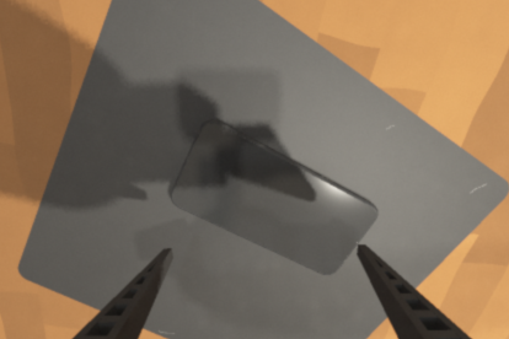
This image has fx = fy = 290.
gripper translation to the phone at column 271, row 199 (centimetres): right by 0.5, up by 1.0, forward by 5.2
in-plane offset from the gripper axis to the point at column 378, row 123 (centimetres): right by 7.6, up by 6.1
fingertip closer (the point at column 55, row 262 or the point at column 185, row 54): point at column 185, row 54
